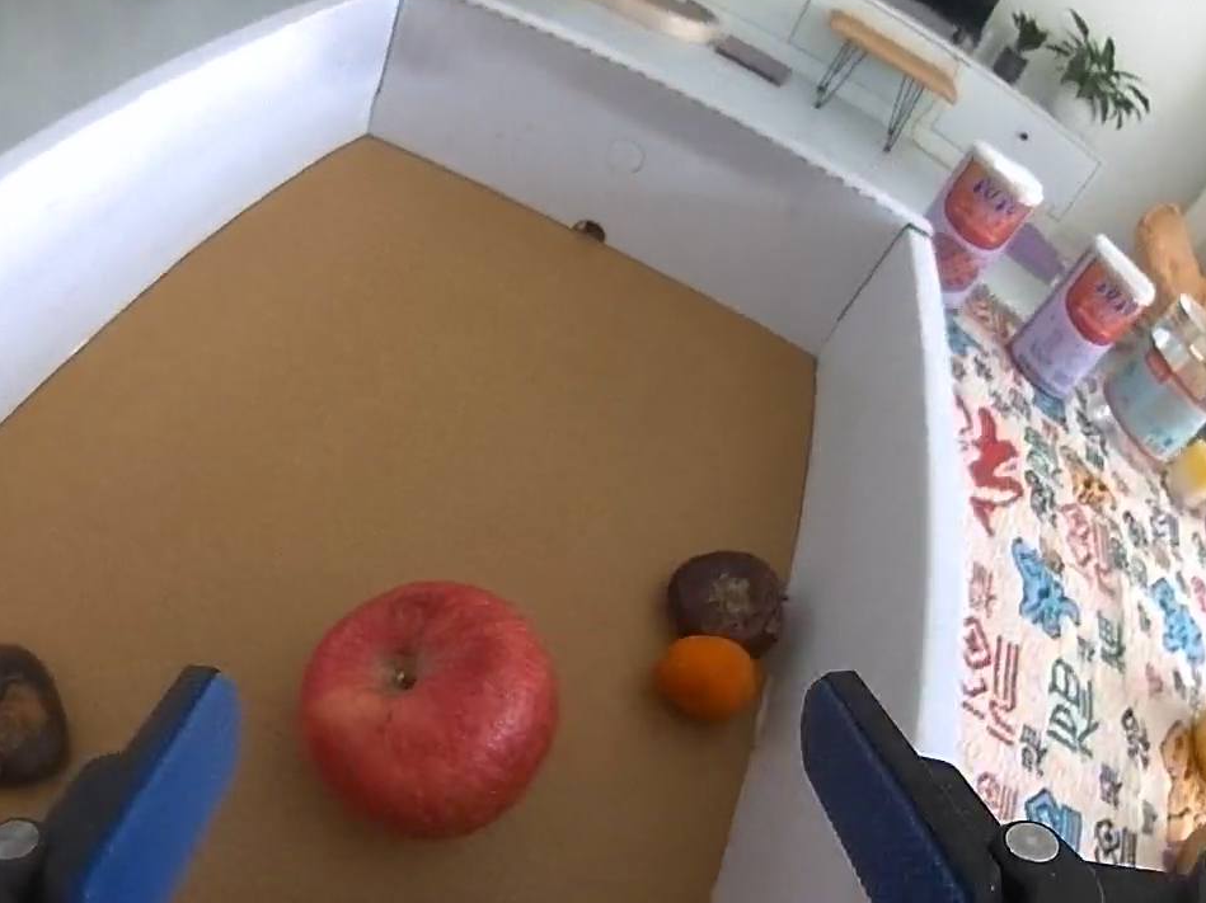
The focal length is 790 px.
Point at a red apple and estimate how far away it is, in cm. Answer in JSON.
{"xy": [431, 702], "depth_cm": 18.1}
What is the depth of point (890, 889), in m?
0.07
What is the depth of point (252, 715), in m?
0.22
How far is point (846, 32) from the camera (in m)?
2.11
